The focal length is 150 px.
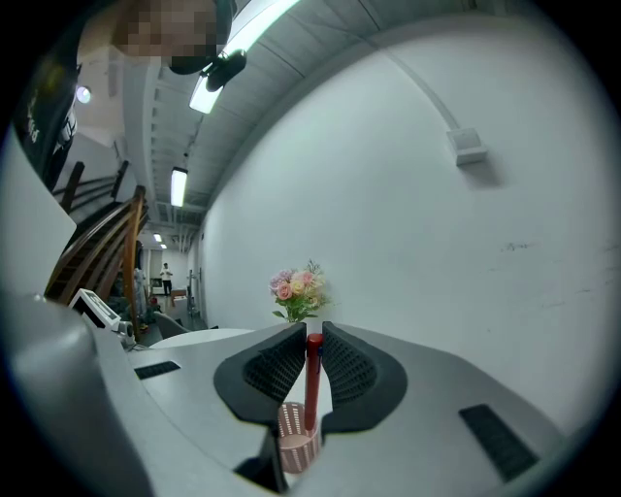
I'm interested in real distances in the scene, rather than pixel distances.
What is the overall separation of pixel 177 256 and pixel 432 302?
5172 mm

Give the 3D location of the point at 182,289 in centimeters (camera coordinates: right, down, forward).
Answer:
(-376.4, 114.8, 336.2)

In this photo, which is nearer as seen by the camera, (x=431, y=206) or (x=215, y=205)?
(x=431, y=206)

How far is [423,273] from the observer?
32.3 cm

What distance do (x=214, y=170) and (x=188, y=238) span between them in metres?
2.656

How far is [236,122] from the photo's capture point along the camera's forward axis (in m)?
1.213

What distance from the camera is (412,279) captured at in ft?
1.114

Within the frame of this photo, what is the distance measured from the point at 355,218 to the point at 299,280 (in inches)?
10.43

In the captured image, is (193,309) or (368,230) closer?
(368,230)

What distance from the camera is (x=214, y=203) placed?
2054mm

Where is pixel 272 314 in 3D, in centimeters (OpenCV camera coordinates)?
(-21.9, 34.7, 73.4)

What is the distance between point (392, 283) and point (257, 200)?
948mm

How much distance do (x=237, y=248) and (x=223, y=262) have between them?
1.373ft

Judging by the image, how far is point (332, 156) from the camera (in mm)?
551

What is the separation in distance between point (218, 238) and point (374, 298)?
182.2 cm

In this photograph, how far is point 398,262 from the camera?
1.209ft

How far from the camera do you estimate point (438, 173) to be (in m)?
0.304

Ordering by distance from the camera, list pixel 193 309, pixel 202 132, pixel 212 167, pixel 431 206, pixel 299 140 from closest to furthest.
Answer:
1. pixel 431 206
2. pixel 299 140
3. pixel 202 132
4. pixel 212 167
5. pixel 193 309

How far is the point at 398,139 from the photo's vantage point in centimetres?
37.6

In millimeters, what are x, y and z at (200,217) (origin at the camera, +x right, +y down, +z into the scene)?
(-2797, -799, 3090)

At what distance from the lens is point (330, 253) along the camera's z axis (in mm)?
521

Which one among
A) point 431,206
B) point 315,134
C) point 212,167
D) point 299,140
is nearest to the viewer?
point 431,206

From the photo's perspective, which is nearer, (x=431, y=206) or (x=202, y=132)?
(x=431, y=206)
